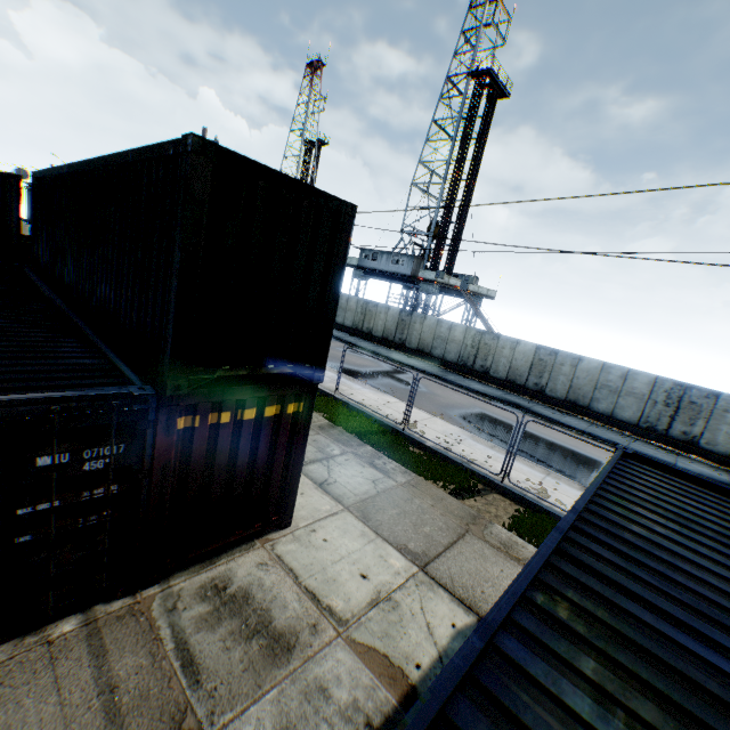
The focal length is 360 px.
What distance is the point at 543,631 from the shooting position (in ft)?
7.97

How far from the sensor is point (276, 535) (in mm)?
6828

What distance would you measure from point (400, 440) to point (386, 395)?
184 inches

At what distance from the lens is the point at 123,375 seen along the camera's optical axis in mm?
5008

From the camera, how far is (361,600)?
584 cm

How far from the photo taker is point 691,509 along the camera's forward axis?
485 centimetres

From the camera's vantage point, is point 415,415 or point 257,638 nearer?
point 257,638

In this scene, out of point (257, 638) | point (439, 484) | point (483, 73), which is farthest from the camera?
point (483, 73)

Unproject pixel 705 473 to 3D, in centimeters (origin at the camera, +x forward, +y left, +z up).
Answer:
(1595, -1487, -476)

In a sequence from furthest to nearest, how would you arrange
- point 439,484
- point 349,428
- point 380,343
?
point 380,343, point 349,428, point 439,484

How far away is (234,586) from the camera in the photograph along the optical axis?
5586mm

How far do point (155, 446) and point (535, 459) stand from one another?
1325 cm

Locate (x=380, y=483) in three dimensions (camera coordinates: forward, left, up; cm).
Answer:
(943, -40, -305)

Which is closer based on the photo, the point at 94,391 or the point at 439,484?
the point at 94,391

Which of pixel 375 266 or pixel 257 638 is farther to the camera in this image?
pixel 375 266

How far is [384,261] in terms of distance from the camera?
116 feet

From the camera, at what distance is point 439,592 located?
6.34 meters

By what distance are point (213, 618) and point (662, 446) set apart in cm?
2203

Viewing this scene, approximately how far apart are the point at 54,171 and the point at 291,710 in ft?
41.3

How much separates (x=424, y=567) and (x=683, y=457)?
1790 cm

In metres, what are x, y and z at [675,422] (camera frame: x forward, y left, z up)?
(18.47, -15.73, -2.91)

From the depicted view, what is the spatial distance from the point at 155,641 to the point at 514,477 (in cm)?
1008

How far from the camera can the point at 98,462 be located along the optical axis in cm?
436
